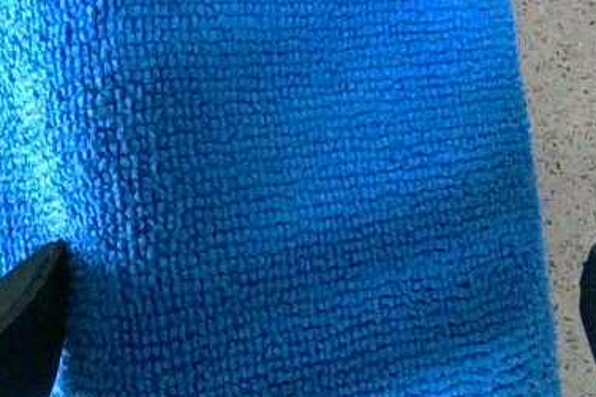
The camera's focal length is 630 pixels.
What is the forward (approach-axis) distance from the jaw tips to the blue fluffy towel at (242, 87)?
about 15 millimetres
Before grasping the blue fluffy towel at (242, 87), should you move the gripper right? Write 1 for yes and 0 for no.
0
